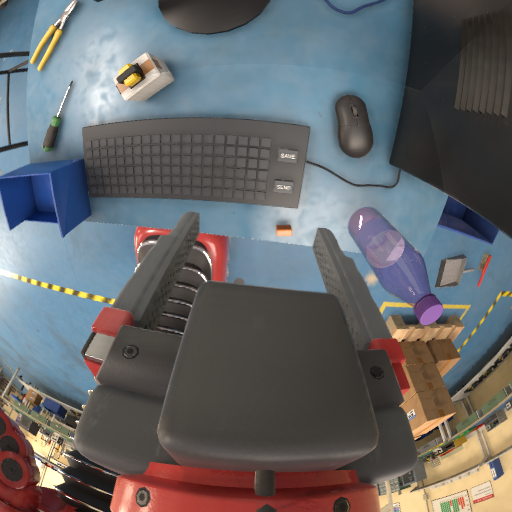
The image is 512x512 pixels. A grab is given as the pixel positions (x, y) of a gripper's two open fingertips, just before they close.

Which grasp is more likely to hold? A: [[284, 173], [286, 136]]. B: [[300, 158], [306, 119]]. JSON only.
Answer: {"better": "A", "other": "slips"}

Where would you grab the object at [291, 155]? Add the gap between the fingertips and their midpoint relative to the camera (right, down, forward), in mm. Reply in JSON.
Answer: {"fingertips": [[280, 173], [294, 137]], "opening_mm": 67, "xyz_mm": [52, -167, 381]}

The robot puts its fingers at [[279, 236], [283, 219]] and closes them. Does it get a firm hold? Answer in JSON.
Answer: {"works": true}

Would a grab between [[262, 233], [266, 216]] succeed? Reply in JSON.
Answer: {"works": false, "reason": "misses"}

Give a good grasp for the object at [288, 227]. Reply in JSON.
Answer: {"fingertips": [[282, 240], [287, 215]]}

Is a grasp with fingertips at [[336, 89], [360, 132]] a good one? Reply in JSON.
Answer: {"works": false, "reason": "finger_hits_object"}

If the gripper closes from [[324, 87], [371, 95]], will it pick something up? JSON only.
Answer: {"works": false, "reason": "slips"}

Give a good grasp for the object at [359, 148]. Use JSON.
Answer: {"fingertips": [[329, 130], [371, 123]]}

